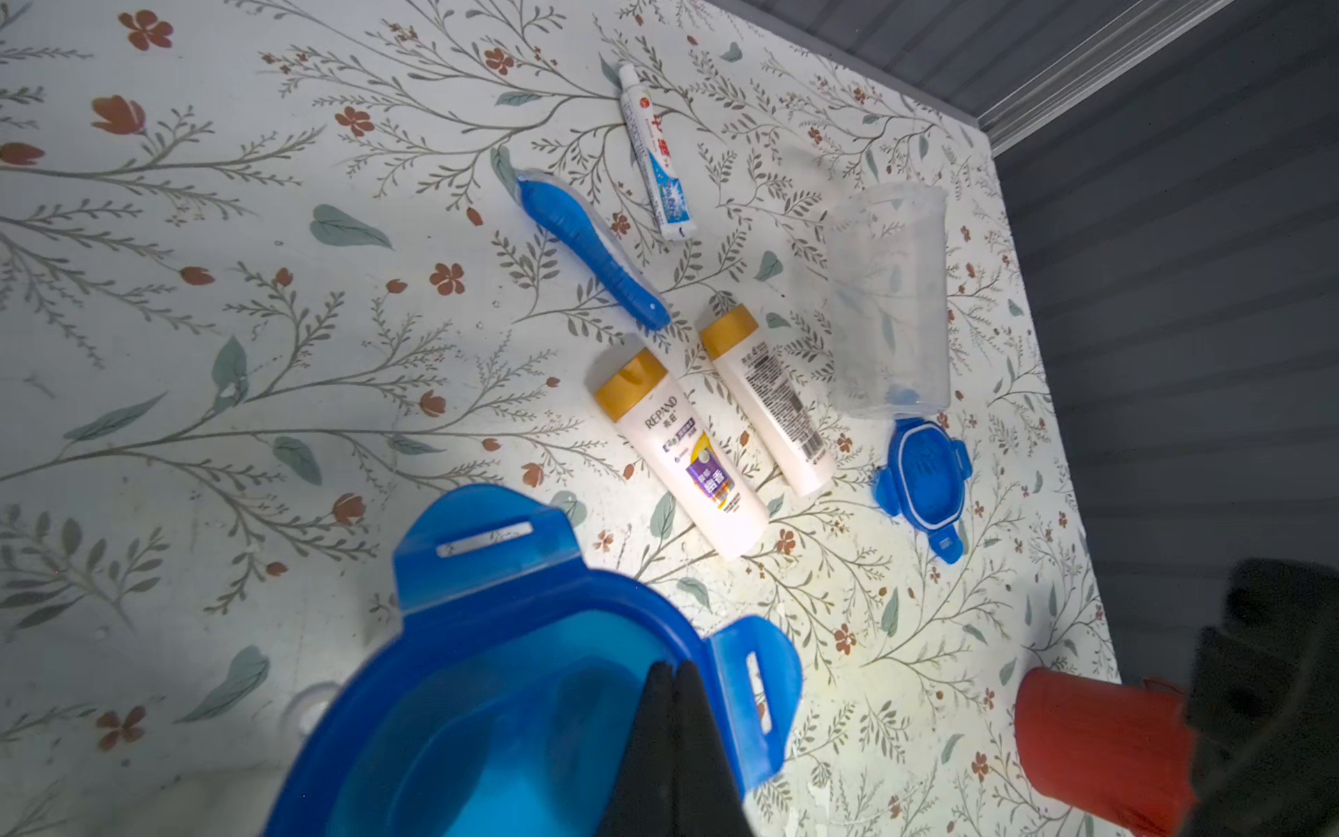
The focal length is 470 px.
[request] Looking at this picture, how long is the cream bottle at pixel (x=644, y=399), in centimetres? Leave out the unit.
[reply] 11.7
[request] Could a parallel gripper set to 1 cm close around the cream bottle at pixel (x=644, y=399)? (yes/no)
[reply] no
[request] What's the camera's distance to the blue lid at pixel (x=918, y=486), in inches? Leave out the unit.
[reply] 14.7
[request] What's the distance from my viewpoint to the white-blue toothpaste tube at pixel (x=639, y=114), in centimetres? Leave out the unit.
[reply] 29.2
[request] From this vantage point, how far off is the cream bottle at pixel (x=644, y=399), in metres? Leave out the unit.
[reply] 0.246
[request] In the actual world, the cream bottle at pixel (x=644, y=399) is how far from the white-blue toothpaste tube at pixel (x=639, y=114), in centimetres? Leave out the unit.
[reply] 17.4
